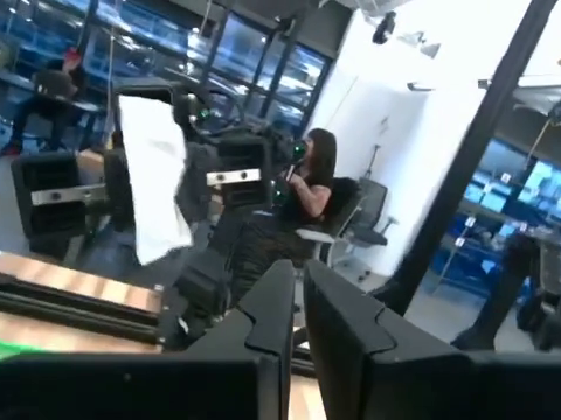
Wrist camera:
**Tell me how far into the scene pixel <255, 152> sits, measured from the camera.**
roughly 0.32 metres

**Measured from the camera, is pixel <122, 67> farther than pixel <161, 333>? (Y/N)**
Y

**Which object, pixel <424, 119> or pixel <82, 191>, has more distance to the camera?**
pixel <424, 119>

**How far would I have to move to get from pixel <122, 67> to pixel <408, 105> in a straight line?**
roughly 3.34 metres

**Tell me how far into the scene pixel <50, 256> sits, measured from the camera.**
roughly 2.27 metres

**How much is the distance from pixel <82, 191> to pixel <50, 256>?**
roughly 2.39 metres

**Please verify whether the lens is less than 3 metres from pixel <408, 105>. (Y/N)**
N

